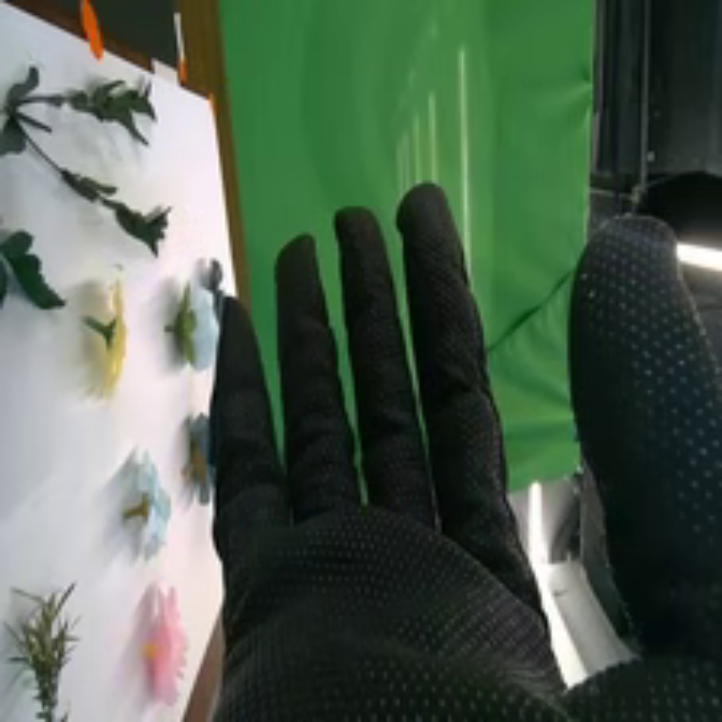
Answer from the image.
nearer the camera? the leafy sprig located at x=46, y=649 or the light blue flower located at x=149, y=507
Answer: leafy sprig
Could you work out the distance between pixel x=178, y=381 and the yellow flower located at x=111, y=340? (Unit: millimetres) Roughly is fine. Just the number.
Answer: 90
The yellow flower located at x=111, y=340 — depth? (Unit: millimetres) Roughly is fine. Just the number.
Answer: 245
